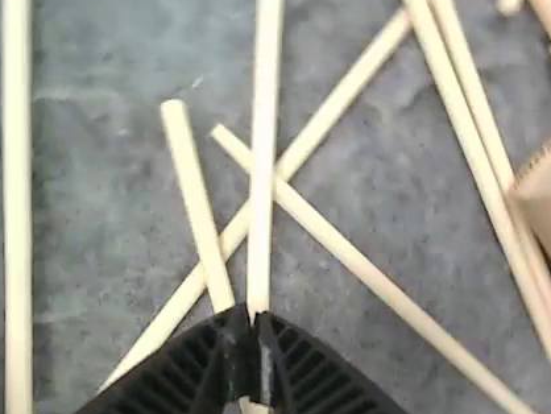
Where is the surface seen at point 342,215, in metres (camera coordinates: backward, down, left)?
(-0.174, 0.003, -0.019)

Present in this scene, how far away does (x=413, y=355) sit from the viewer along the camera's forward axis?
0.596 feet

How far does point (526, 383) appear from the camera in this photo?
0.20m

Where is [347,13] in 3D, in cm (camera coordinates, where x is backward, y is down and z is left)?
(-17.3, -5.5, -2.1)

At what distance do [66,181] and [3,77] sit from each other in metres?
0.03

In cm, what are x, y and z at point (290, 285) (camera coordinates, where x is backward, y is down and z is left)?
(-16.8, 2.2, -0.4)

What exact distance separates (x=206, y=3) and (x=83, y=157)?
0.171ft

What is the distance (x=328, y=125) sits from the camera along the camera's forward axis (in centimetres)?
16.9

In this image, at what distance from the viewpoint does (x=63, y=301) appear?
0.15 meters

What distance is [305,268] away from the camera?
170 millimetres

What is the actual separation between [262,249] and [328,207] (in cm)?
2.6

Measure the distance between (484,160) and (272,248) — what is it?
70 millimetres

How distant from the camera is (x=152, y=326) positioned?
152mm

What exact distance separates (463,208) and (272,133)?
6.8 cm

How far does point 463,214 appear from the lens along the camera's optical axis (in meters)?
0.19

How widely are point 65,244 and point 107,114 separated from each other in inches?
1.36

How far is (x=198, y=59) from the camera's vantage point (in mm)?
159

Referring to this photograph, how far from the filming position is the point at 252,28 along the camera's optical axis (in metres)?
0.16
